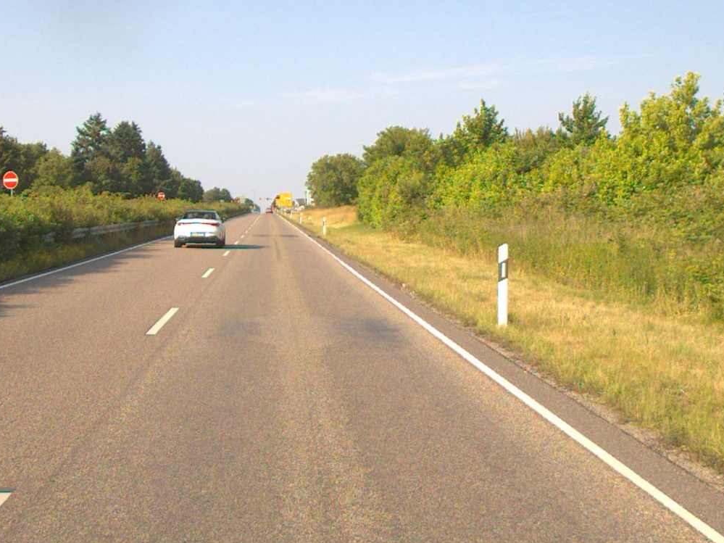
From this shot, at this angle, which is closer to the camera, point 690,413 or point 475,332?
point 690,413

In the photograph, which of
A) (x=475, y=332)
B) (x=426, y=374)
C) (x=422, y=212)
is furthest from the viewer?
(x=422, y=212)

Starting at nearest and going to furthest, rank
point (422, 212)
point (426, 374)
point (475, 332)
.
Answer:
point (426, 374) < point (475, 332) < point (422, 212)

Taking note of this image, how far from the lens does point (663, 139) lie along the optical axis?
141 ft

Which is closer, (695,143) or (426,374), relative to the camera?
(426,374)

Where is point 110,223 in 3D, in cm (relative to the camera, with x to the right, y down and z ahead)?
(-979, -177, 4501)

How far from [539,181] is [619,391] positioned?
136ft

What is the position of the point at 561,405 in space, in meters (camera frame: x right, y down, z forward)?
(1.62, 1.04, 9.69)

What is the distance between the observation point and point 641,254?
25363 mm

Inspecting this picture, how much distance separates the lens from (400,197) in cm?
6897

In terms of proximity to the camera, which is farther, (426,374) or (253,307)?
(253,307)

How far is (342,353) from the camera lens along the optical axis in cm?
1276

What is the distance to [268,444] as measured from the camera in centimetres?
774

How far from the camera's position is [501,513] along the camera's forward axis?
617 centimetres

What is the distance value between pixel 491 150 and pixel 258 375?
4420 centimetres

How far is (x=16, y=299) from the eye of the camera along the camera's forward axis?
1915 centimetres

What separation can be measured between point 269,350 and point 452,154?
4729 centimetres

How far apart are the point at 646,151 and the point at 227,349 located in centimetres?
3301

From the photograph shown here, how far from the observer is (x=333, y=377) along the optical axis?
10.9 metres

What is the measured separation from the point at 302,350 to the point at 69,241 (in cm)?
2320

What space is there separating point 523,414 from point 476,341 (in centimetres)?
502

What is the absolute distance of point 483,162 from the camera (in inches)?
2201

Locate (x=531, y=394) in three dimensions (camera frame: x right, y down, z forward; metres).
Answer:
(1.43, 1.00, 10.11)
